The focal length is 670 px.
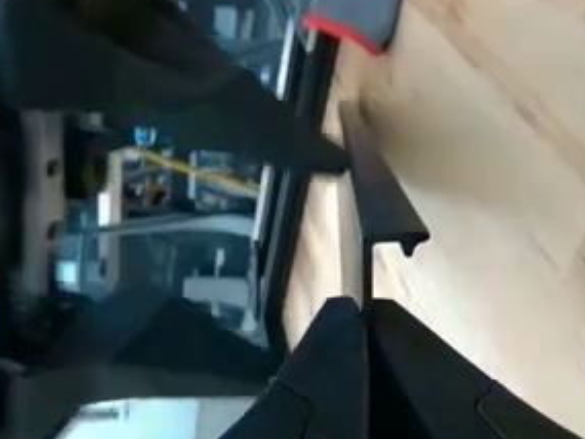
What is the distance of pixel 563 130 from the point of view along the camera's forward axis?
0.243 m

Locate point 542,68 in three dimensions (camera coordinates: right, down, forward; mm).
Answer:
(99, -59, 257)

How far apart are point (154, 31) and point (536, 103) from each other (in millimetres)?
159

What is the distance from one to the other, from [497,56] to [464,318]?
0.122 meters

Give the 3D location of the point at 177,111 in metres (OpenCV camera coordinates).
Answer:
(-0.027, -0.026, 0.160)

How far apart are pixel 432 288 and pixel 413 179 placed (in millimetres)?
63

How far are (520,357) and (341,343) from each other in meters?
0.205

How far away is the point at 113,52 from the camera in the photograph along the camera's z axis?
159 millimetres

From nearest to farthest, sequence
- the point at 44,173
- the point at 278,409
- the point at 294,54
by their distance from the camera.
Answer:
the point at 278,409 → the point at 44,173 → the point at 294,54

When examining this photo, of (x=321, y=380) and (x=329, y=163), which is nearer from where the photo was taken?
(x=321, y=380)

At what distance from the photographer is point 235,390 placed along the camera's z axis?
19.2 centimetres

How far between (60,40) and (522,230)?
7.55 inches

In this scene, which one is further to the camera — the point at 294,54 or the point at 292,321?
the point at 292,321

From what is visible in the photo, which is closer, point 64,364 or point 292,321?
point 64,364

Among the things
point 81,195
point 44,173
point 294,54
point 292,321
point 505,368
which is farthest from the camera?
point 292,321

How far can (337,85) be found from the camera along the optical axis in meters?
0.510

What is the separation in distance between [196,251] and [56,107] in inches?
86.34

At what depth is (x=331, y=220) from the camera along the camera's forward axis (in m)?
0.509

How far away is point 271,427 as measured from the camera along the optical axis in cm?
6.3

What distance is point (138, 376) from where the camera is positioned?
19.5 centimetres

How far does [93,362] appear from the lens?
7.73 inches

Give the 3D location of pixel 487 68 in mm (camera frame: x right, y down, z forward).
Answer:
(88, -68, 297)

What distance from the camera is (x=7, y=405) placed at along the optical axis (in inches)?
7.71
